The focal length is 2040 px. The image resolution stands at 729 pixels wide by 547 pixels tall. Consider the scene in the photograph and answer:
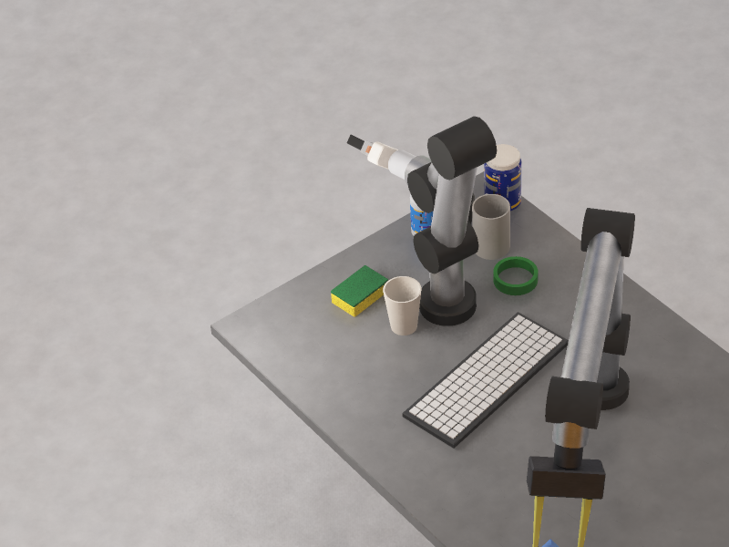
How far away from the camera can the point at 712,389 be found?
397.6cm

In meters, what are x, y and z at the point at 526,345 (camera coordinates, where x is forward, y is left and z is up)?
(4.063, -0.322, -0.144)

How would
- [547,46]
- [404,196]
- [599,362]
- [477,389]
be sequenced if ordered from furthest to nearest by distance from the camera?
[547,46], [404,196], [477,389], [599,362]

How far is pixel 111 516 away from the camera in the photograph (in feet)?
15.640

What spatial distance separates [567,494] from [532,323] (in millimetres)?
707

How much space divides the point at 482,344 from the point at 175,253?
60.45 inches

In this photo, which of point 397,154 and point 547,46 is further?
point 547,46

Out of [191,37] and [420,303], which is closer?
[420,303]

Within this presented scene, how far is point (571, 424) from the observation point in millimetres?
3420

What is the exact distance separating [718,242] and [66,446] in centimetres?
176.7

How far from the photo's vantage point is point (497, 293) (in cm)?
420.0

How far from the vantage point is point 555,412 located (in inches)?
134.31

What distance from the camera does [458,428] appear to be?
391.4 cm

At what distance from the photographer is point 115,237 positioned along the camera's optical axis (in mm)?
5469

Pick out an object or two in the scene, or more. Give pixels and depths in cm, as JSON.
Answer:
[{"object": "cup", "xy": [403, 304], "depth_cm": 404.8}]

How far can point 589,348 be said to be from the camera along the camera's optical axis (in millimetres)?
3473

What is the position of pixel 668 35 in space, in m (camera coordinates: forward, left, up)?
(5.992, -0.891, 0.698)

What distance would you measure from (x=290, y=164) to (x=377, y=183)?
259 mm
